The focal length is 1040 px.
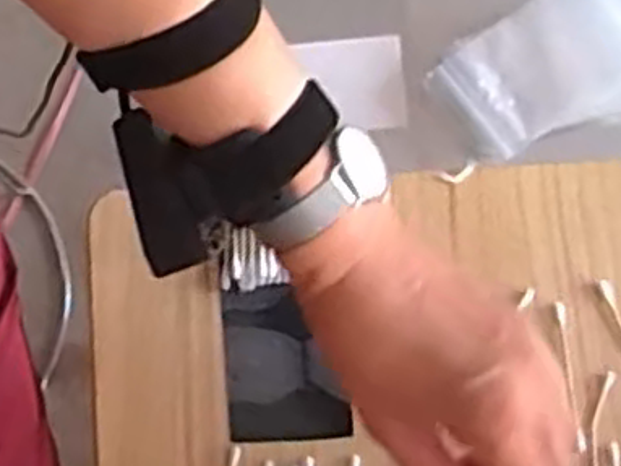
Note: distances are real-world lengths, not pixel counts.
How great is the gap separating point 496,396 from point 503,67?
0.269 m

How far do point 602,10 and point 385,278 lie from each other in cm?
29.3

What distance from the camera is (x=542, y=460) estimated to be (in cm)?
41.1

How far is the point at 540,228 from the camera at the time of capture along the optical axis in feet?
1.811

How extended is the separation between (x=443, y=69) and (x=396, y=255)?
0.220 meters

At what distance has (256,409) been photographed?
0.520 meters

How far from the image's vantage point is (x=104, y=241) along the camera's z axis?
0.530 m

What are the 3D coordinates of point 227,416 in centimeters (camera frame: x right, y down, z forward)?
(-4.2, 9.1, 52.0)

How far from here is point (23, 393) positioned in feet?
1.670

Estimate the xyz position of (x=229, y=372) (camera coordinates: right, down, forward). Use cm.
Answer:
(-4.1, 7.0, 52.2)

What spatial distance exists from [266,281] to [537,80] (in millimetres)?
210

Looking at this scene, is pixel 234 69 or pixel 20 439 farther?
pixel 20 439

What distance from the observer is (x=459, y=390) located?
0.402m

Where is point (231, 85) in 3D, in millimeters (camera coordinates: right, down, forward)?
(-30, -56, 386)

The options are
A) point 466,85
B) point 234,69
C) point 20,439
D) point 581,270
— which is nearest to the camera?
point 234,69

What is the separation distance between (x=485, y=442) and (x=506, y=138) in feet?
0.802

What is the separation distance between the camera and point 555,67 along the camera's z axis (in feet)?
2.009

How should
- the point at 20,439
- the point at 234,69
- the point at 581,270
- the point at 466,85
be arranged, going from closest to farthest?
1. the point at 234,69
2. the point at 20,439
3. the point at 581,270
4. the point at 466,85

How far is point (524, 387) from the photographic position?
1.328ft

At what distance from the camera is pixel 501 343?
16.16 inches

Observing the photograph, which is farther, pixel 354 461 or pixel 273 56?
pixel 354 461

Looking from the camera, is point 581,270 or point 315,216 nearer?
point 315,216

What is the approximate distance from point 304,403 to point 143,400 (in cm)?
8.1
